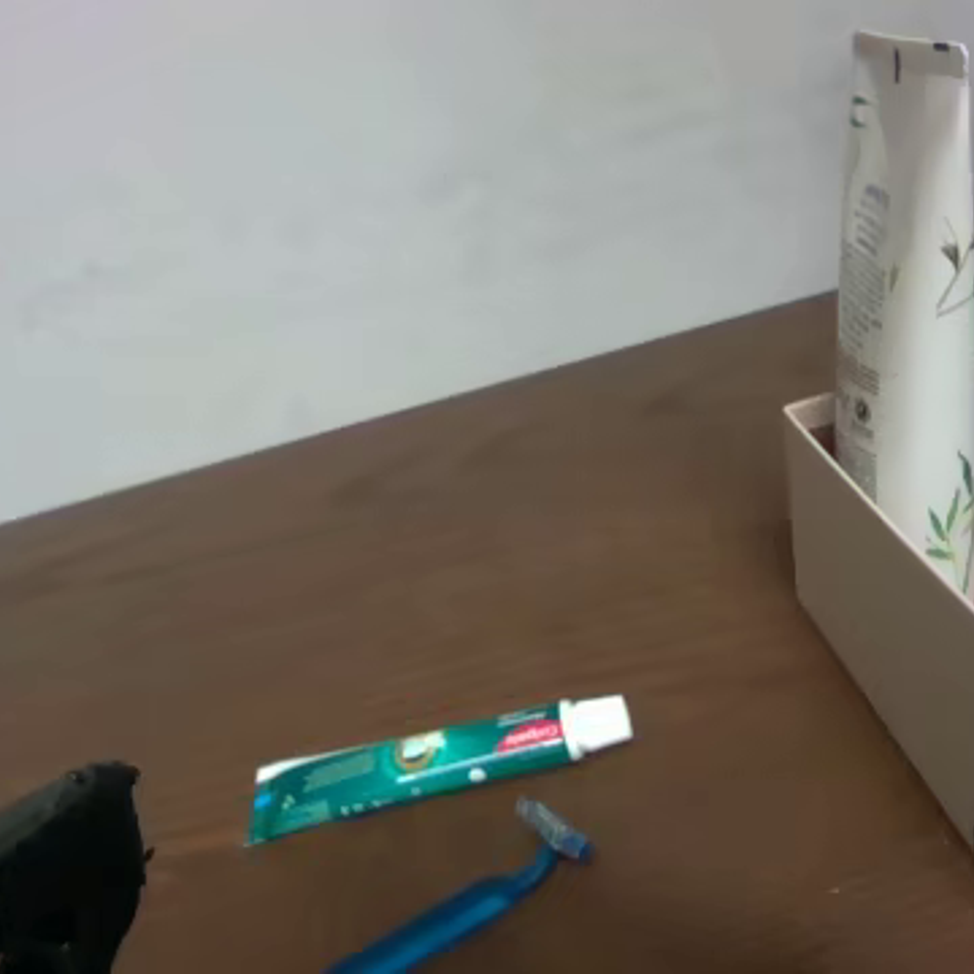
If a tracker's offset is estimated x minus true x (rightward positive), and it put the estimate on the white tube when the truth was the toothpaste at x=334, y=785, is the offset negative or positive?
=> positive
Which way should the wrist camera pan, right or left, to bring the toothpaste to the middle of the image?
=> left
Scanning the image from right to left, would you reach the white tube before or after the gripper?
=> before
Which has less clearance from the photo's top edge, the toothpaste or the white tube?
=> the white tube
